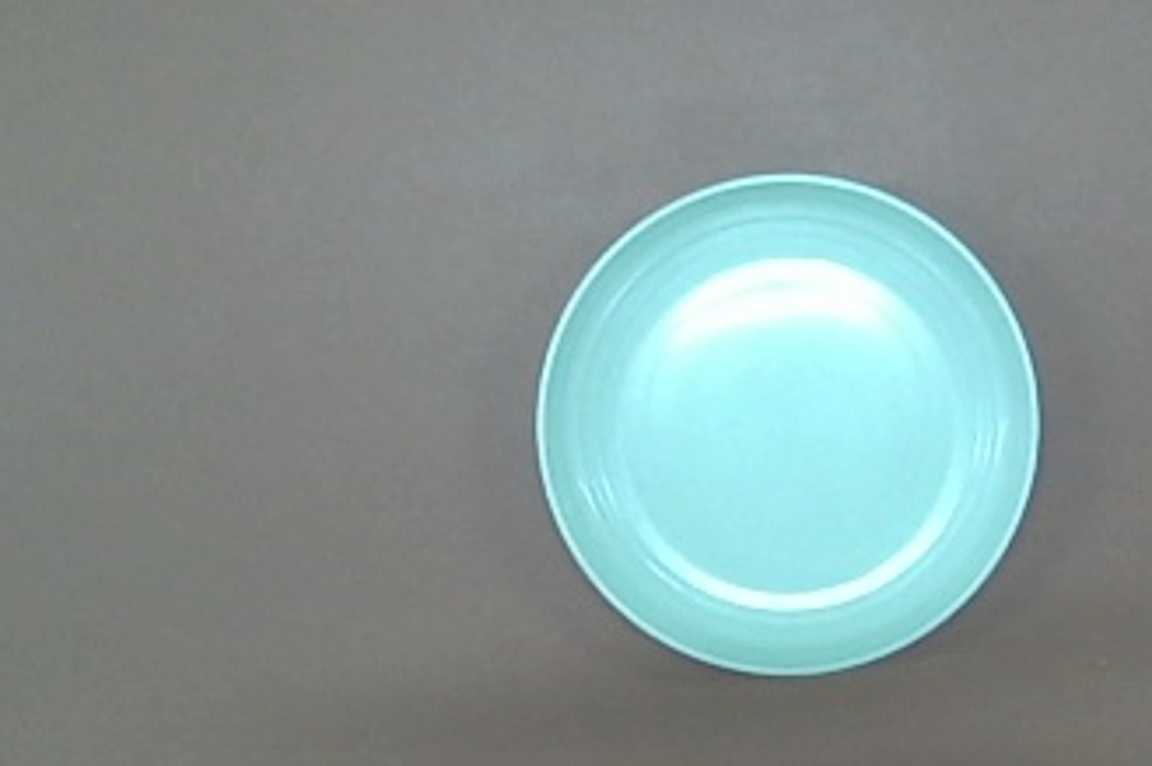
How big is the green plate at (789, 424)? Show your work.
True size ≈ 19.6 cm
Edges: (611, 600), (963, 249)
Apparent size = √((963 - 611)² + (600 - 249)²) = 497 px
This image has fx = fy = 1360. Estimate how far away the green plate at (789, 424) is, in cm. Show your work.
Depth = focal length × true size / apparent size = 1360 × 19.6 / 497 = 53.6 cm
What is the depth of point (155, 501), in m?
0.560
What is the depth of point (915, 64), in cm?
54.3
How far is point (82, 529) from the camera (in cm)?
56.1
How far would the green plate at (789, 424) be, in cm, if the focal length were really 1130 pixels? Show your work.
Depth = focal length × true size / apparent size = 1130 × 19.6 / 497 = 44.6 cm
